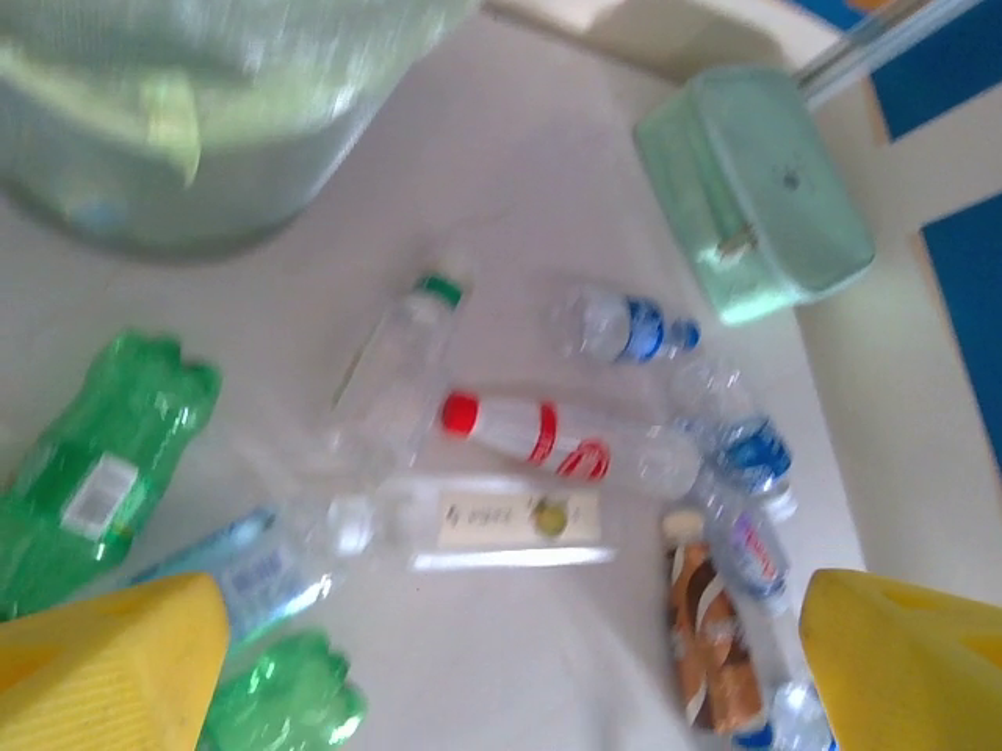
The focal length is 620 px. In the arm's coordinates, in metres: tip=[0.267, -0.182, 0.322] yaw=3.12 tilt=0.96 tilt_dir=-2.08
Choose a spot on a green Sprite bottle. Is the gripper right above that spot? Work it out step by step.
Green Sprite bottle: at (88, 485)
Going straight down, the gripper lands at: (202, 610)
Offset right in the image ≈ -0.063 m
Offset up in the image ≈ 0.052 m
Image right, in the arm's axes = (cos(yaw), sin(yaw)) = (cos(3.12), sin(3.12)) = (-1.000, 0.022)
Image up, in the arm's axes = (-sin(yaw), cos(yaw)) = (-0.022, -1.000)
Move = offset right × image right + offset up × image up = -0.063 × (-1.000, 0.022) + 0.052 × (-0.022, -1.000) = (0.062, -0.053) m
Target = tip + move = (0.267, -0.182) + (0.062, -0.053) = (0.329, -0.235) m
Length of the move = √(0.062² + (-0.053)²) = 0.082 m
Lined up (within 0.02 m)? 0.082 ≥ 0.02, so no
